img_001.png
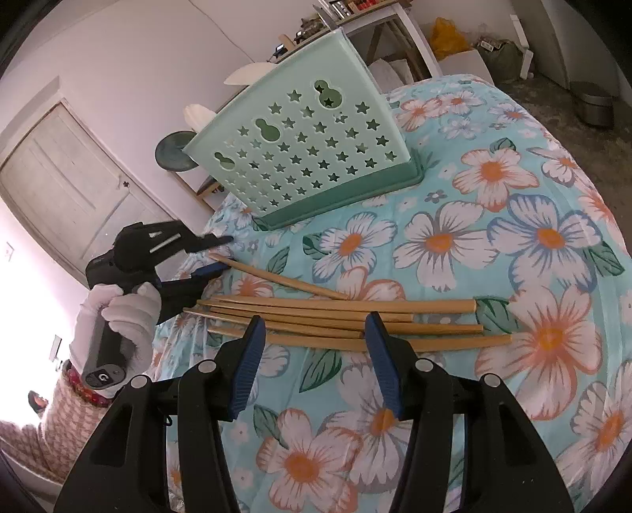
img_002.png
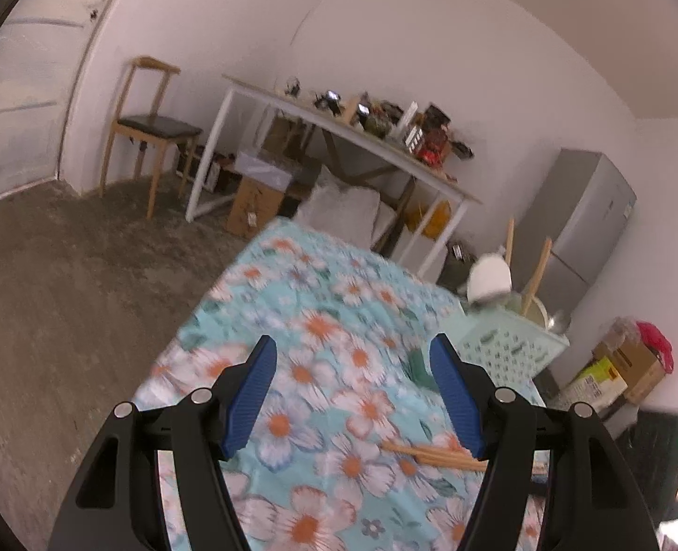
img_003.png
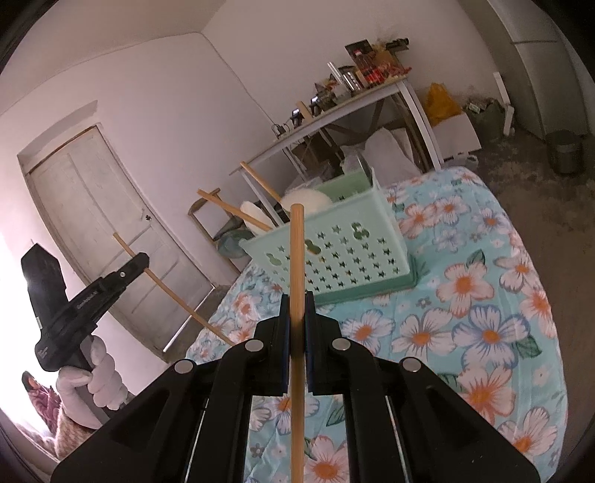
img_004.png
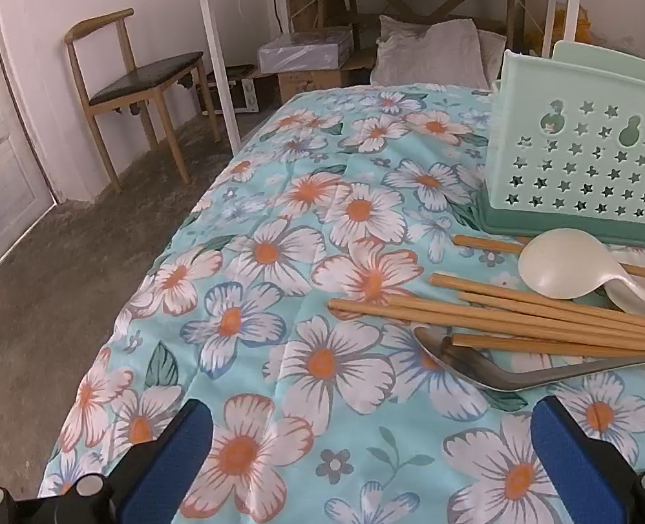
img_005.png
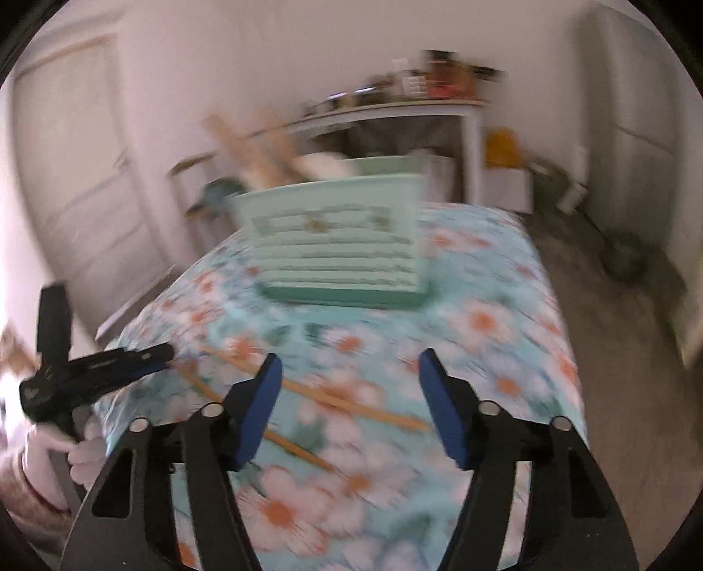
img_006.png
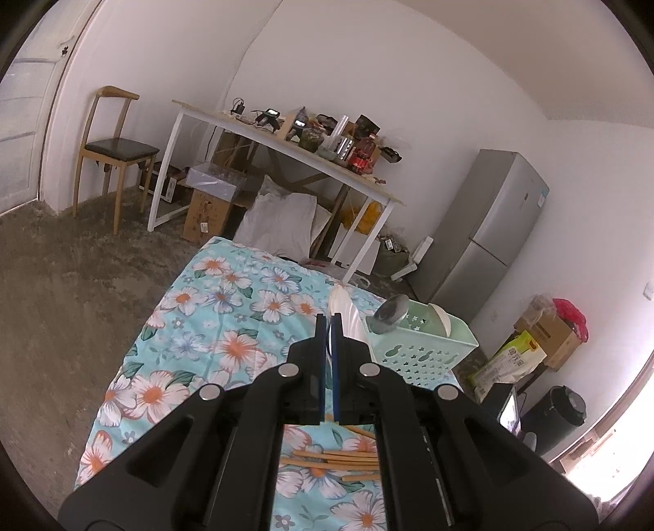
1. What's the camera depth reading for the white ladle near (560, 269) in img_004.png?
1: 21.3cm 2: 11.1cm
1
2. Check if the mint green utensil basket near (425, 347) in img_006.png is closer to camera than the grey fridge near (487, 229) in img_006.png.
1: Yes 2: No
1
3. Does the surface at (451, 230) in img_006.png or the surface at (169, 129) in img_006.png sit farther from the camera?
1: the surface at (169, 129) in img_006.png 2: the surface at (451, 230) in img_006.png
2
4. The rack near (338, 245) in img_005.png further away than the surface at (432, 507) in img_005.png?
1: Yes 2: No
1
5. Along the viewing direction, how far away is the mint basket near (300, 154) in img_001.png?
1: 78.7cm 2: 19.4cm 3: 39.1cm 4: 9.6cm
2
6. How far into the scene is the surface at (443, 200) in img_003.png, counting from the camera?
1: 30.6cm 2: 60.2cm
1
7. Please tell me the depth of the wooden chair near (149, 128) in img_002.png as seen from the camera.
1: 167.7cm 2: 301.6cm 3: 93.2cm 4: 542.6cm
3
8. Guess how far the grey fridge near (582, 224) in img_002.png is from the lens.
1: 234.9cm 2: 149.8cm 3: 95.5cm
2
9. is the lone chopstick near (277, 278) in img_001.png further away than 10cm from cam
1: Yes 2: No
1
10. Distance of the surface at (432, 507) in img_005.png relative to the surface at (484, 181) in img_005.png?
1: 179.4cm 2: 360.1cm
1
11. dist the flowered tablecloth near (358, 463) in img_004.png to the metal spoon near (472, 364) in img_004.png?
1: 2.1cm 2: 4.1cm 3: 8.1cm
3
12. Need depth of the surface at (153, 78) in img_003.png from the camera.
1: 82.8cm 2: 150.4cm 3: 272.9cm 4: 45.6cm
2
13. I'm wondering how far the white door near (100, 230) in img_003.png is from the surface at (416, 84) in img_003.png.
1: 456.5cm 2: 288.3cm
2
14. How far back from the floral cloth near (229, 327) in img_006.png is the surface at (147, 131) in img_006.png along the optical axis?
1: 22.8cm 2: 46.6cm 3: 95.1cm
3
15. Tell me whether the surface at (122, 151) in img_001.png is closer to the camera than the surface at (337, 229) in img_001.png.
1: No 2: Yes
1
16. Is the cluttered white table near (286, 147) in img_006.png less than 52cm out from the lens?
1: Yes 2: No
2
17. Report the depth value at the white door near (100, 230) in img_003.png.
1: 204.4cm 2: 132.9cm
2
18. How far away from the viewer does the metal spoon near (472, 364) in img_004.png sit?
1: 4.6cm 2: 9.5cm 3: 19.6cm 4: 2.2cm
3
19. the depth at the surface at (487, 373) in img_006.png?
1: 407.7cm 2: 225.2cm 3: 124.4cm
3
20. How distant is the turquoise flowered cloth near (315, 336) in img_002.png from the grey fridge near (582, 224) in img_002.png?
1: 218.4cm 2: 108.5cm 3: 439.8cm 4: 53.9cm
1
